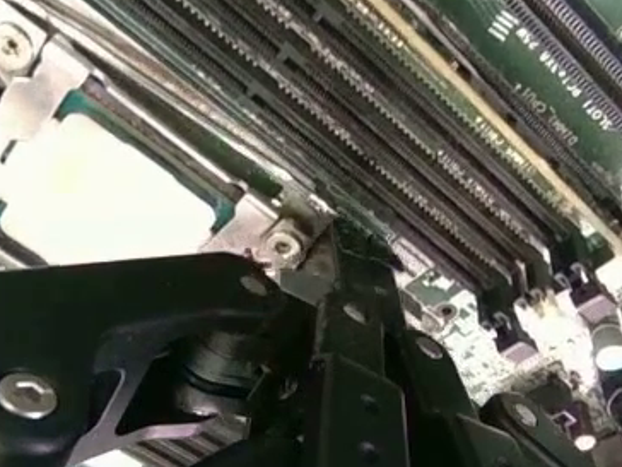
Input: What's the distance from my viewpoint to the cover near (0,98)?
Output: 14.3 centimeters
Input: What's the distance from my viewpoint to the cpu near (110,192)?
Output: 15.1 centimeters
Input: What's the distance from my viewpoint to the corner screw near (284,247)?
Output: 16.4 centimeters
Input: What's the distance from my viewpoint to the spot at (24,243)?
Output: 16.3 centimeters
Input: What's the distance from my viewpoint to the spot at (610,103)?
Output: 12.5 centimeters
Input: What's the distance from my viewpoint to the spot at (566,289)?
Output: 14.5 centimeters
